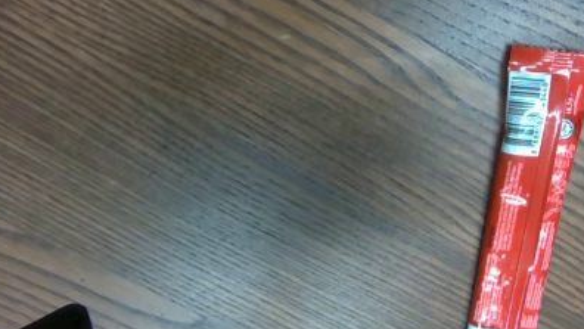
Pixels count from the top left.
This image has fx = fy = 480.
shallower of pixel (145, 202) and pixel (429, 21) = Pixel (429, 21).
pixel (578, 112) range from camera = 18.0 cm.
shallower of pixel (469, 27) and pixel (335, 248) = Pixel (469, 27).
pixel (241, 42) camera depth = 19.7 cm.
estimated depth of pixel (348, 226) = 21.5 cm.
